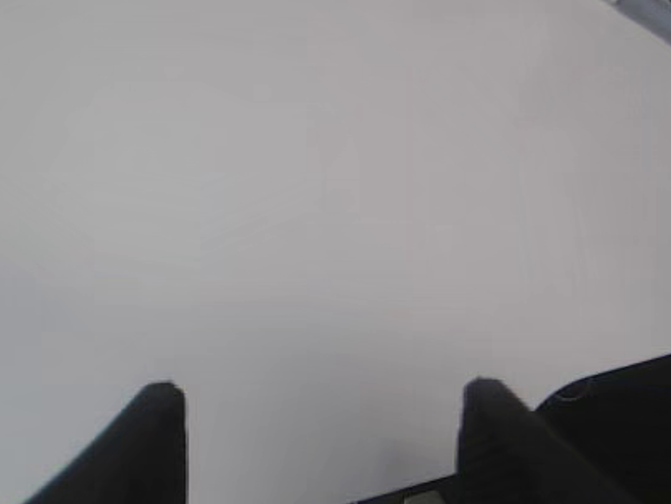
What depth does the camera see pixel (255,299) at? (in m) Tell me briefly.
=> The photo places pixel (255,299) at a depth of 0.358 m.
distance from camera to pixel (43,294)? (in m) Tell me briefly.
=> The camera is separated from pixel (43,294) by 0.352 m.
Tell me the distance between pixel (255,299) and pixel (618,9). (in m) Tell me briefly.
=> Between pixel (255,299) and pixel (618,9), the distance is 0.208 m.
Tell me how far into the scene pixel (487,340) sits, measured from the camera. (in m) Tell me briefly.
=> The depth of pixel (487,340) is 0.363 m.
